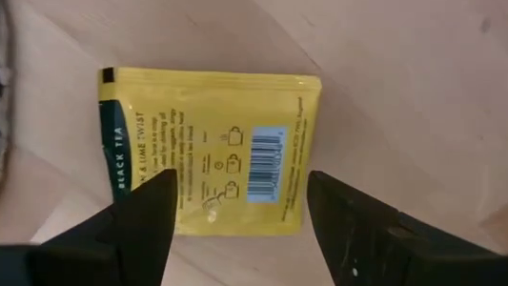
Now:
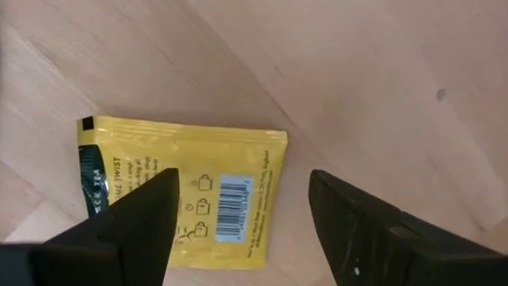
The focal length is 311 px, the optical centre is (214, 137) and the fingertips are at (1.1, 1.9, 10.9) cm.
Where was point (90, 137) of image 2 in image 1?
[110, 91]
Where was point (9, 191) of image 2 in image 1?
[36, 178]
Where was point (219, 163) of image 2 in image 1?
[250, 113]
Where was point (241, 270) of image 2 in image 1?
[275, 236]
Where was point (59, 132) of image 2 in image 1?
[81, 106]
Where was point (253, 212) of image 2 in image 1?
[288, 167]
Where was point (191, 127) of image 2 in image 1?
[216, 75]
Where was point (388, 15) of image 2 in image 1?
out of view
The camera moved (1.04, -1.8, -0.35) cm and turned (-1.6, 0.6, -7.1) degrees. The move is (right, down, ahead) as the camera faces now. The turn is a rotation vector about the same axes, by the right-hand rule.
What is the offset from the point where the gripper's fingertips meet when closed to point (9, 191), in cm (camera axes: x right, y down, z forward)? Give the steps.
In image 1: (36, 178)
Lens distortion: small
Corrected for the turn = (36, 178) rotated by (1.6, -0.6, 7.1) degrees = (29, 147)
Parallax in y = 147 - 191 = -44 px
Pixels from centre = 147 - 137 = 10 px
Depth = (focal length * move down - pixels from centre * move ahead) / parallax = (311 * (-1.8) - 10 * (-0.35)) / (-44) = (-559.8 - (-3.5)) / (-44) = -556.3 / (-44) = 12.6 cm
Right of the camera = (x - centre x) * depth / focal length = (9 - 214) * 12.6 / 311 = -8.3 cm
Down from the camera = (y - centre y) * depth / focal length = (191 - 137) * 12.6 / 311 = 2.2 cm
Offset = (right, down, depth) - fingertips = (-8.3, 2.2, 12.6) - (1.1, 1.9, 10.9) = (-9.4, 0.3, 1.7) cm
Between the fingers? no
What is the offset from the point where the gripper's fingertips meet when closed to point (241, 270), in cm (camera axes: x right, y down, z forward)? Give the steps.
In image 1: (275, 236)
Lens distortion: small
Corrected for the turn = (275, 236) rotated by (1.6, -0.6, 7.1) degrees = (259, 233)
Parallax in y = 233 - 270 = -37 px
Pixels from centre = 233 - 137 = 96 px
Depth = (focal length * move down - pixels from centre * move ahead) / parallax = (311 * (-1.8) - 96 * (-0.35)) / (-37) = (-559.8 - (-33.6)) / (-37) = -526.2 / (-37) = 14.2 cm
Right of the camera = (x - centre x) * depth / focal length = (241 - 214) * 14.2 / 311 = 1.2 cm
Down from the camera = (y - centre y) * depth / focal length = (270 - 137) * 14.2 / 311 = 6.1 cm
Offset = (right, down, depth) - fingertips = (1.2, 6.1, 14.2) - (1.1, 1.9, 10.9) = (0.1, 4.2, 3.3) cm
Between the fingers? no
